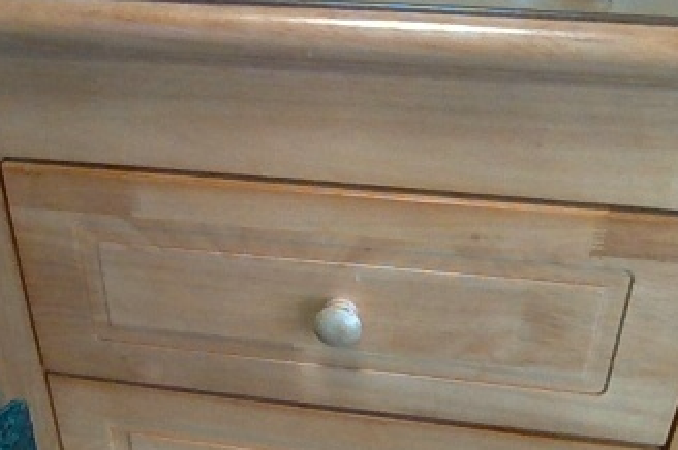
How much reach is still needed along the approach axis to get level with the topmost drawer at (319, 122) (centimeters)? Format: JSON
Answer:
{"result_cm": 29.5}
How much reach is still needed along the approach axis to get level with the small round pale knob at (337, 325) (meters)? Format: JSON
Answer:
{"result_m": 0.273}
